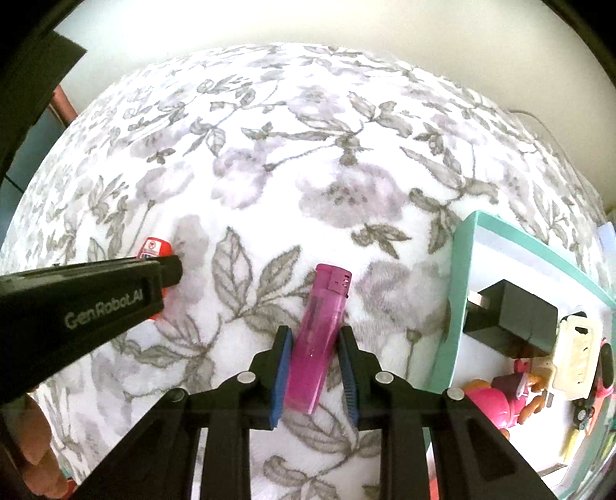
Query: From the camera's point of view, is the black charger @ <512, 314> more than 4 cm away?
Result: Yes.
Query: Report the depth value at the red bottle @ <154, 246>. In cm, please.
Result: It's roughly 12.7 cm from the lens.
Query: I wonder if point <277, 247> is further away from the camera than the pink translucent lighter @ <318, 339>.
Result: Yes.
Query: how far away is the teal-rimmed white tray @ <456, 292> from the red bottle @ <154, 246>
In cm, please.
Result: Approximately 18.3 cm.
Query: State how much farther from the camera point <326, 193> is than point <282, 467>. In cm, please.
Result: Approximately 5.2 cm.
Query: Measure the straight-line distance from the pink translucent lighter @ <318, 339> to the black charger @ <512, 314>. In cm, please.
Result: Looks like 10.2 cm.
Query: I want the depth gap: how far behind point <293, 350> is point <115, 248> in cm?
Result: Looks like 3.3 cm.
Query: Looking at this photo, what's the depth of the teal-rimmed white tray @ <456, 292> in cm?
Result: I'd say 11.4 cm.
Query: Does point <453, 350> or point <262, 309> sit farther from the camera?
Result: Point <262, 309> is farther.
